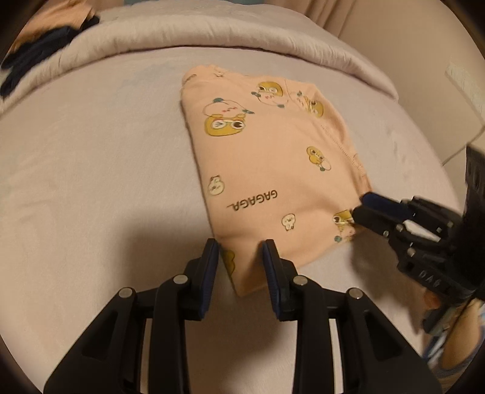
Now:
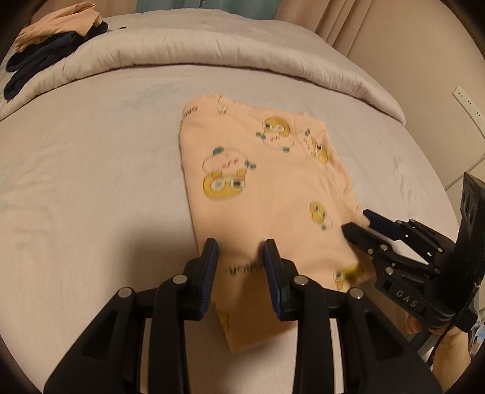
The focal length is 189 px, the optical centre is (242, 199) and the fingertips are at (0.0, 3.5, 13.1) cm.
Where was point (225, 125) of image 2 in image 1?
[222, 85]
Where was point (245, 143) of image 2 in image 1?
[242, 99]
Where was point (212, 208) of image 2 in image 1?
[215, 143]
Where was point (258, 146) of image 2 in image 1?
[254, 102]
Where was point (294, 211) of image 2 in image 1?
[291, 153]
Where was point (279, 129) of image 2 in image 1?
[273, 91]
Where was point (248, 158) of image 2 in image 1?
[245, 108]
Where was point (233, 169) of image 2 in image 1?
[233, 114]
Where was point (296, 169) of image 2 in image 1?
[292, 120]
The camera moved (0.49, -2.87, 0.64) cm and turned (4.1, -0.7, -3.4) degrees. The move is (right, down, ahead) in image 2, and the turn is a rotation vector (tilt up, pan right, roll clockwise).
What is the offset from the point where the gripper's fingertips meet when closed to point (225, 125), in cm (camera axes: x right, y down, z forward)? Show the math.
Same point in image 1: (222, 85)
Lens distortion: too large to triangulate
Depth by eye ≈ 16.5 cm
Right of the camera ≈ -1.6 cm
Down from the camera ≈ -6.8 cm
From the fingertips = (right, down, depth) - fingertips = (-1.6, -6.8, 16.5) - (0.0, 3.5, 13.1) = (-1.6, -10.3, 3.4) cm
If I closed now, would that point be between the fingertips? no
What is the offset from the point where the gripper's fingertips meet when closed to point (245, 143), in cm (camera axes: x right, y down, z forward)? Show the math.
Same point in image 1: (242, 99)
Lens distortion: too large to triangulate
Depth by eye ≈ 16.6 cm
Right of the camera = (x - centre x) · depth / focal length = (245 - 242) · 16.6 / 189 = 0.3 cm
Down from the camera = (y - centre y) · depth / focal length = (143 - 199) · 16.6 / 189 = -4.9 cm
From the fingertips = (right, down, depth) - fingertips = (0.3, -4.9, 16.6) - (0.0, 3.5, 13.1) = (0.3, -8.4, 3.5) cm
If I closed now, would that point be between the fingertips? no
